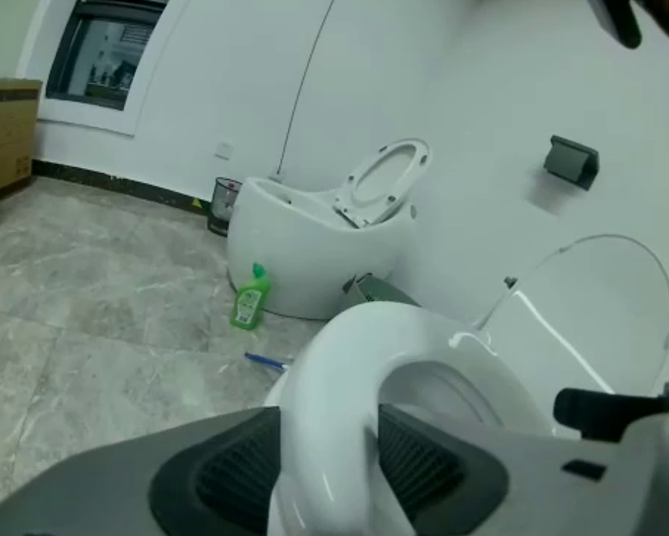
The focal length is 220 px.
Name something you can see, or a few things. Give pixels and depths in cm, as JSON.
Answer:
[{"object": "green bottle", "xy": [247, 300], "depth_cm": 63.9}]

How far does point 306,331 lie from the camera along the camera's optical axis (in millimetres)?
838

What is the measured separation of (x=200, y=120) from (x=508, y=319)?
1541 millimetres

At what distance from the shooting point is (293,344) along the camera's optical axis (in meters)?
0.742

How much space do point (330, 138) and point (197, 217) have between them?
92.9 centimetres

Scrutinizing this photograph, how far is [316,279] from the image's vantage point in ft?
2.418

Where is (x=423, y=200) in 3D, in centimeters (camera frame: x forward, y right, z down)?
(112.3, 46.4, -36.3)

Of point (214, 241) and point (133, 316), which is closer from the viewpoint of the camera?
point (133, 316)

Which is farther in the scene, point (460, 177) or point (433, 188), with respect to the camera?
point (433, 188)

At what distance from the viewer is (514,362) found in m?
0.368

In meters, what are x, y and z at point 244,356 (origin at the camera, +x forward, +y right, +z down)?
(0.596, -0.269, 0.261)

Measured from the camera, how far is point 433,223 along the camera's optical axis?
103.5cm

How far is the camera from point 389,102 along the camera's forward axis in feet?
4.181

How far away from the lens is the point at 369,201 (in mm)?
829

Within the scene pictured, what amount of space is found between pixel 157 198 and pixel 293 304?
1077mm

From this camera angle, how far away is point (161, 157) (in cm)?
99.9

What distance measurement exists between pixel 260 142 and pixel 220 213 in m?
0.475

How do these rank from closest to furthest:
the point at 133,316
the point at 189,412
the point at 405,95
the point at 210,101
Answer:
the point at 189,412
the point at 133,316
the point at 210,101
the point at 405,95
